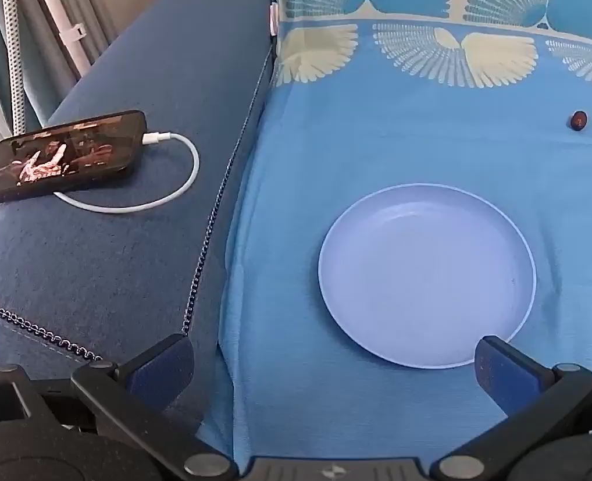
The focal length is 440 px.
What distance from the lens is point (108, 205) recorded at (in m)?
0.299

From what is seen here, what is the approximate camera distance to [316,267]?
0.408 m

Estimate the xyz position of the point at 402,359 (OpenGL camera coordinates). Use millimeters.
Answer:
(86, -98, -337)

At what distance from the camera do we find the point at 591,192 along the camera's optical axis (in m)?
0.412

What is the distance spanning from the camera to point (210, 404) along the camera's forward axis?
33.0 centimetres

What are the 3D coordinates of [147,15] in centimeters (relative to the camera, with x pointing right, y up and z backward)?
(-20.6, 29.8, -50.0)

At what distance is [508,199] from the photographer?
42.8 cm

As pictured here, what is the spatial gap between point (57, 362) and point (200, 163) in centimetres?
23.0

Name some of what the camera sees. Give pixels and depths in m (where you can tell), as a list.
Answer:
- dark blue cushion [117, 265]: 0.289 m
- pale blue plate [350, 282]: 0.387 m
- white charging cable [176, 195]
- phone [59, 163]: 0.303 m

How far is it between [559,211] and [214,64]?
41.7cm

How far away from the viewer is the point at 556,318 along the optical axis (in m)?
0.333

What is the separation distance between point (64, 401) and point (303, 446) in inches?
10.32

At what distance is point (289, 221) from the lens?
44.5 cm

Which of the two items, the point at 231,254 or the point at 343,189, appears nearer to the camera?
the point at 231,254

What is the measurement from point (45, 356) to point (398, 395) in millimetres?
262

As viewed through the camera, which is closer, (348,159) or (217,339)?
(217,339)

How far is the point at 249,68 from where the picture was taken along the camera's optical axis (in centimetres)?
53.6

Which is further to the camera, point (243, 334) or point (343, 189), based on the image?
point (343, 189)
